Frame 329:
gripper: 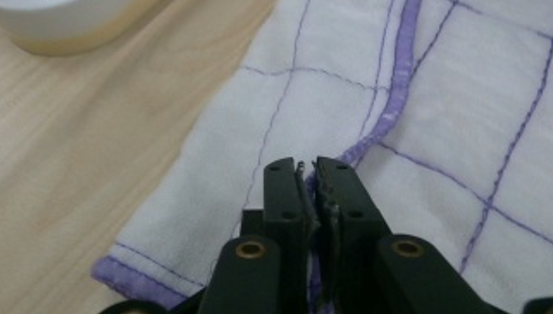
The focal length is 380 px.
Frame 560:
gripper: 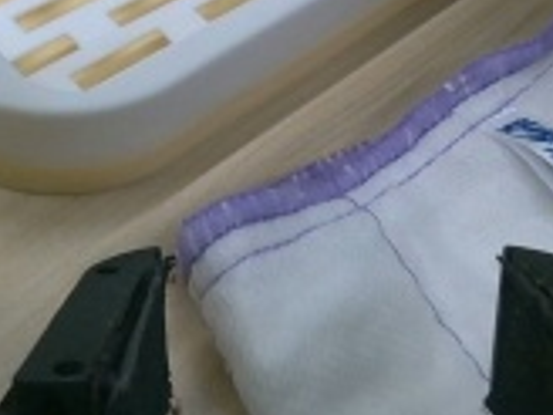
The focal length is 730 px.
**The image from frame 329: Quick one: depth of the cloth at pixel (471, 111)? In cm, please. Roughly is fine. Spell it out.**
fifteen centimetres

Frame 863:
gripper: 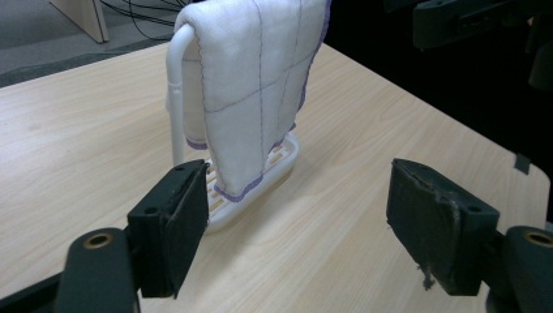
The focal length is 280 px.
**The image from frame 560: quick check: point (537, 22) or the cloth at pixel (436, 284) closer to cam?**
the cloth at pixel (436, 284)

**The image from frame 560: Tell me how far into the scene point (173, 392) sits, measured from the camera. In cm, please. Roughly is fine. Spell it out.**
twelve centimetres

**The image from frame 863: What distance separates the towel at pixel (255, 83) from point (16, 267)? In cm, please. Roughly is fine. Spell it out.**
twenty-three centimetres

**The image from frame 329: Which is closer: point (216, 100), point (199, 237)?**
point (199, 237)

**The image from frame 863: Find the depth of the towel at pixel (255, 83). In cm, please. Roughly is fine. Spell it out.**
eighteen centimetres

